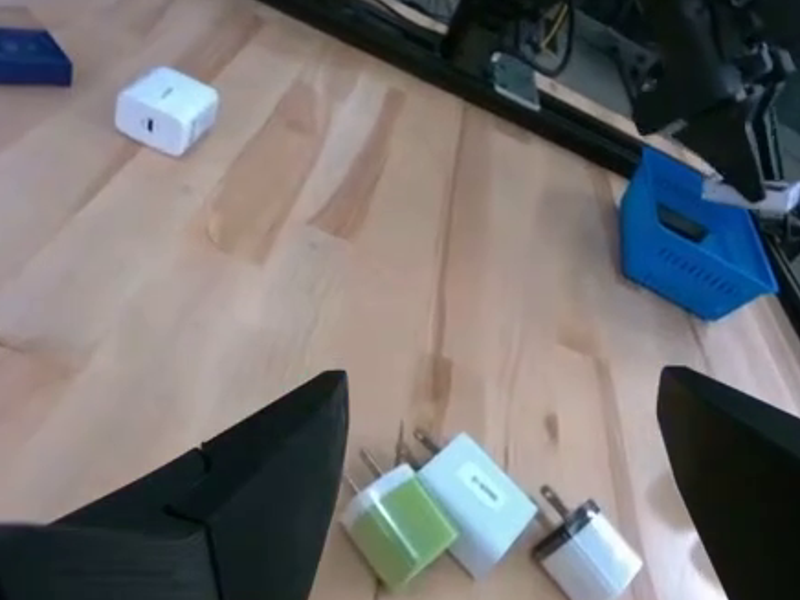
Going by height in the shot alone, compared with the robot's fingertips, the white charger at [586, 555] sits lower.
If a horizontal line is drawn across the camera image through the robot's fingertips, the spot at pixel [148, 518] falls below it.
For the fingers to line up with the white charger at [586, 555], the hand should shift 1.5 in right.
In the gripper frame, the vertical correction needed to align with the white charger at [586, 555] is 4.9 in down.
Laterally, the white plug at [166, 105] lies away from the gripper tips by 6.9 in left.
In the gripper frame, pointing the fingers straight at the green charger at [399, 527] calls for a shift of 1.3 in left and 3.8 in down.
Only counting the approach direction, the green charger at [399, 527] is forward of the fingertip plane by 3.0 in.
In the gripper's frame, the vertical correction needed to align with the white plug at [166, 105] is 1.6 in up.
